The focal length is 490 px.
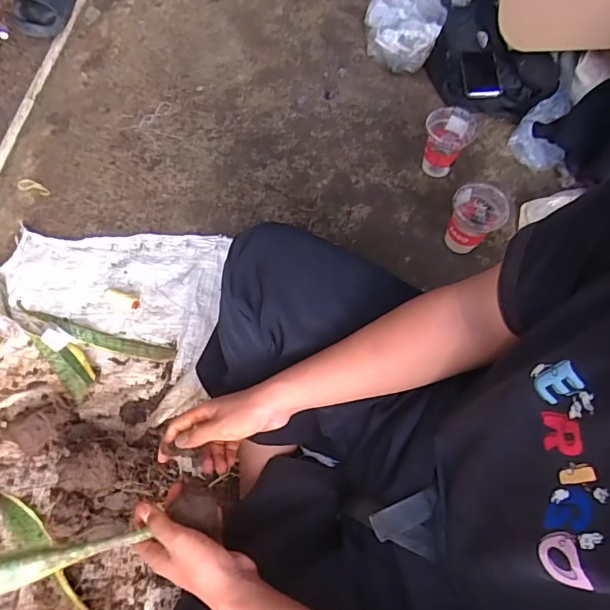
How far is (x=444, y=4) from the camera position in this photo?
1161 mm

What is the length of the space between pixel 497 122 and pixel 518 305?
853 mm

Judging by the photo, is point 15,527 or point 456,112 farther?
point 456,112

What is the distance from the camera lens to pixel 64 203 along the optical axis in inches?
36.68

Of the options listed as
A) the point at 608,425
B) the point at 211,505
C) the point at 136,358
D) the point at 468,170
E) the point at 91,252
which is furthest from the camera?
the point at 468,170

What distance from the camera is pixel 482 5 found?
1.187m

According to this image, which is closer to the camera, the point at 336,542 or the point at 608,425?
the point at 608,425

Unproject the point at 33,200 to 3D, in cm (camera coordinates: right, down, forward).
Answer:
(-51.7, -20.0, 92.4)

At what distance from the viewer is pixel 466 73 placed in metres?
1.179

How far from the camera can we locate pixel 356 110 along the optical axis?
1081 mm

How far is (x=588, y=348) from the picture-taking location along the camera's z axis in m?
0.300

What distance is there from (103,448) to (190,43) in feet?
3.139

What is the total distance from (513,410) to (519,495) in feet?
0.197

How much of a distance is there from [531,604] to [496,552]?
0.121 feet

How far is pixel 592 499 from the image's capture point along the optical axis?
0.290 meters

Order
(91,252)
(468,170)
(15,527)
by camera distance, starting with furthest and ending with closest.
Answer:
(468,170) > (91,252) > (15,527)

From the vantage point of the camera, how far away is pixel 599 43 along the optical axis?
92.9 centimetres

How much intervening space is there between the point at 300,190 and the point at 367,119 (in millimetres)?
251

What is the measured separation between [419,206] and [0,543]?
88.4 cm

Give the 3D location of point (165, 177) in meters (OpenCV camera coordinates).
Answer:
(-0.275, -0.253, 0.962)

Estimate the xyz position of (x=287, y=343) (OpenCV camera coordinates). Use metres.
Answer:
(-0.020, 0.044, 0.559)

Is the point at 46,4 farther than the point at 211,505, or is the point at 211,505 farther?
the point at 46,4

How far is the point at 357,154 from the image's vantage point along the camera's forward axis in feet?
3.326
